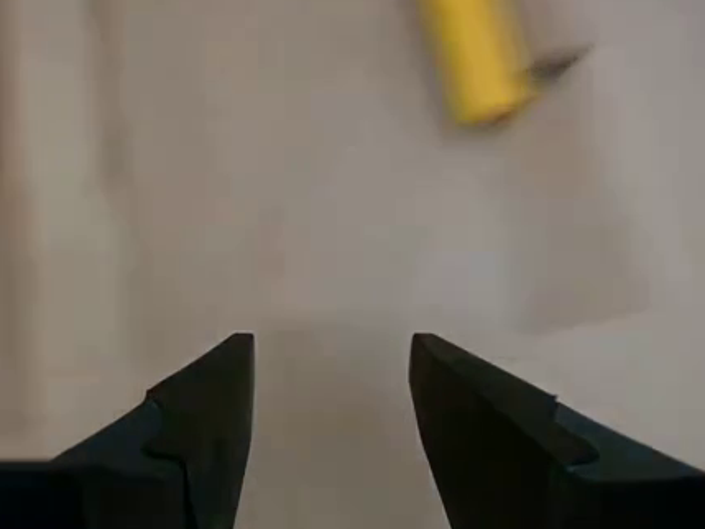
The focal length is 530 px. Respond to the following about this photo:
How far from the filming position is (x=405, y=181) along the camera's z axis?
21.1cm

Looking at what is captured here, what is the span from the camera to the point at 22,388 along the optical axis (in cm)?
19.7

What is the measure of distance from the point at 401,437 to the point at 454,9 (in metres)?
0.162

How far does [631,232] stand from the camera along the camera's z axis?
0.678ft

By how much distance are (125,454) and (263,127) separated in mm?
178

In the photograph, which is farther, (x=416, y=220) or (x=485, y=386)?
(x=416, y=220)

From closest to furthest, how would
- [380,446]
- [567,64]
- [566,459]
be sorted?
[566,459] < [380,446] < [567,64]

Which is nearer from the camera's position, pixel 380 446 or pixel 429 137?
pixel 380 446

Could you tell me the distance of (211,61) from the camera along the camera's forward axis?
22.2 cm

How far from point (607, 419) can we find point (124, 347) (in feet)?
0.583

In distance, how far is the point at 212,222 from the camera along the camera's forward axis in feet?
0.686

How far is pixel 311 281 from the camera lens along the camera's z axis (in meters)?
0.204

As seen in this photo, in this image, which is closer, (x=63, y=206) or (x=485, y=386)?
(x=485, y=386)

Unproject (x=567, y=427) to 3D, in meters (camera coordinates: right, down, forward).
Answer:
(0.027, 0.020, 0.070)

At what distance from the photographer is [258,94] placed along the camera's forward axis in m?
0.219

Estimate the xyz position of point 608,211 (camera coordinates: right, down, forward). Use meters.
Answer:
(0.093, -0.020, 0.208)

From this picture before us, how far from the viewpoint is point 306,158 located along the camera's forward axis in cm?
21.3

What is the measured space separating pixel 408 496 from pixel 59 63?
23.1cm

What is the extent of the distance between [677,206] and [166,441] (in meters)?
0.207

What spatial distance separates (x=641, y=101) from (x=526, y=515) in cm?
19.6

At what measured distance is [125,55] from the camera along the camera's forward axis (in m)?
0.224

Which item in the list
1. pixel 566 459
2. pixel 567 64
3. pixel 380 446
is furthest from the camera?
pixel 567 64

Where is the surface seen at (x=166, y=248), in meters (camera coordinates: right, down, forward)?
(-0.075, -0.006, 0.207)
